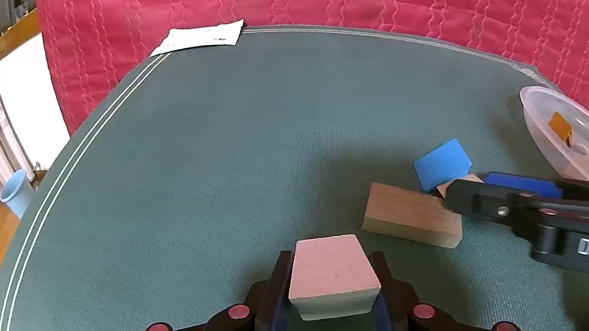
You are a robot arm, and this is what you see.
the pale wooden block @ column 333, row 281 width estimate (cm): 3.1
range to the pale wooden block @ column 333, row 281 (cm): 9.5
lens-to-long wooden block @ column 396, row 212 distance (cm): 15.4
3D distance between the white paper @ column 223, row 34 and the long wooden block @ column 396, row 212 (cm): 40.1
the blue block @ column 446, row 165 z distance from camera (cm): 18.2
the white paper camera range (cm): 37.6
